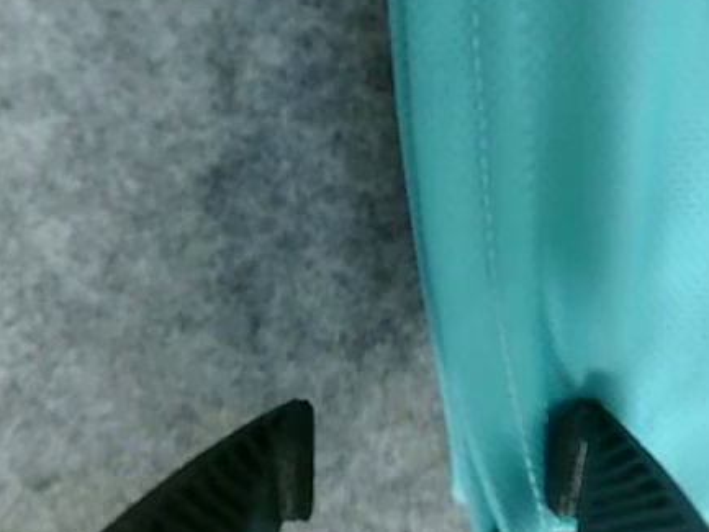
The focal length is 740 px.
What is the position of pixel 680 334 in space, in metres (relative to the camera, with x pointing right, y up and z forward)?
(0.051, -0.011, 0.113)

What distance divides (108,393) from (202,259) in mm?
27

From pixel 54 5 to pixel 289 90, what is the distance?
1.37 inches

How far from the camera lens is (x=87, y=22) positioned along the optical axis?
0.11 meters

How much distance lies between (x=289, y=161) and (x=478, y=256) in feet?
0.11

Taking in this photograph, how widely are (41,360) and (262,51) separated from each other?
59 millimetres

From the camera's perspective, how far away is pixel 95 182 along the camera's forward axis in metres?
0.11

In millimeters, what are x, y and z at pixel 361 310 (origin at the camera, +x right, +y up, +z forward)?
(1, -7, 117)

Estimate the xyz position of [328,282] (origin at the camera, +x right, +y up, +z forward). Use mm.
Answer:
(-4, -3, 116)

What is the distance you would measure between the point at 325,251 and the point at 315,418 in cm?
2.8

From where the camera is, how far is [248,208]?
115 millimetres

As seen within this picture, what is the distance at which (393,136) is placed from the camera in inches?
4.42

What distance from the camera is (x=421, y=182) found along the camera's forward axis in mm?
112

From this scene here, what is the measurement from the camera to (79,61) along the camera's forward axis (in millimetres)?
111

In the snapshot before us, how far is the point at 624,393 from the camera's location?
0.11 meters

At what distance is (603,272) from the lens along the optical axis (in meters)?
0.11

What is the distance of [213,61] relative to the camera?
0.11 metres
